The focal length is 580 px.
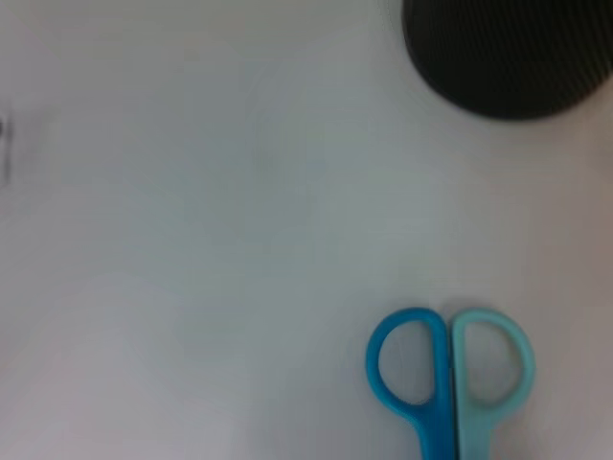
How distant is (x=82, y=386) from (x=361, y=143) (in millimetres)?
128

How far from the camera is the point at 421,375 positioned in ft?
0.63

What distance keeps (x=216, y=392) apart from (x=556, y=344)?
11.3 cm

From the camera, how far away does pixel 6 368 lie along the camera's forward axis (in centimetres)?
20.1

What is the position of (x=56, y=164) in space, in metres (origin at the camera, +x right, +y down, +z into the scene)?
(-0.093, -0.024, 0.213)

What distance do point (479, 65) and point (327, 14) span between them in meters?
0.07

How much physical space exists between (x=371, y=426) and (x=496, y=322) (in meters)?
0.05

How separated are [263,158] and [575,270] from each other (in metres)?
0.11

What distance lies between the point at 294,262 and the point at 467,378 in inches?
2.71

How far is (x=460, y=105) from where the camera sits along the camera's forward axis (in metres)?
0.20

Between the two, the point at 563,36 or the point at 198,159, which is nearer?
the point at 563,36

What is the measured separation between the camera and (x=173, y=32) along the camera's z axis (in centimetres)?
21.9

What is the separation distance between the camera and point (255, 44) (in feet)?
0.71

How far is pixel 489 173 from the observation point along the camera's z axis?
0.20 m

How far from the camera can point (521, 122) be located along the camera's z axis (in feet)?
0.68

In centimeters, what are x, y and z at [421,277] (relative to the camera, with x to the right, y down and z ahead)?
(3.7, 1.6, 19.9)

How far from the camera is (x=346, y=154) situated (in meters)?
0.21

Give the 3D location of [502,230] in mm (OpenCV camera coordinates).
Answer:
(65, 0, 200)

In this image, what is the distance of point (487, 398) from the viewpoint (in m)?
0.19

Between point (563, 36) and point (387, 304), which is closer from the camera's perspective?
point (563, 36)

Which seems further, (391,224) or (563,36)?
(391,224)
